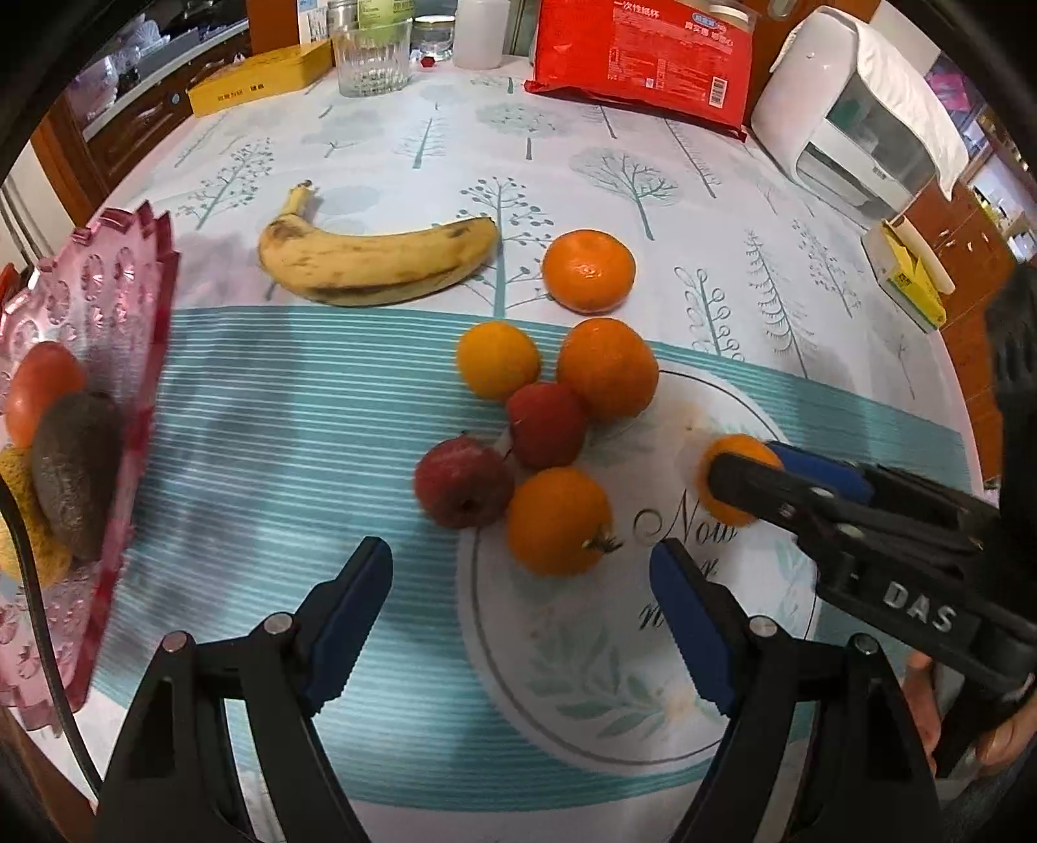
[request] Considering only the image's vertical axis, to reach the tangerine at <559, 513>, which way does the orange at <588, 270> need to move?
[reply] Down.
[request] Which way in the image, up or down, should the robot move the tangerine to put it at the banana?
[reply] Up.
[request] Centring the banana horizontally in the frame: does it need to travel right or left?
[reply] Right.
